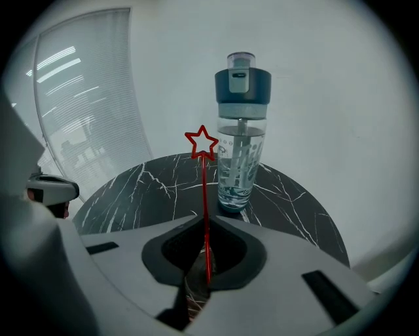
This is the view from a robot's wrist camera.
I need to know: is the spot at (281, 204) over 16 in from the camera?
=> No.
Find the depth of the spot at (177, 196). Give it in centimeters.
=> Around 25.5 cm.
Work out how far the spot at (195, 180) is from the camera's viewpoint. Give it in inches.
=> Around 12.0 in.
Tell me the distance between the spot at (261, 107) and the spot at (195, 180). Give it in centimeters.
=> Around 26.0 cm.
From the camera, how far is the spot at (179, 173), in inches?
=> Around 13.4 in.
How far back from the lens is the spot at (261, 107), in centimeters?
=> Around 9.1 cm.
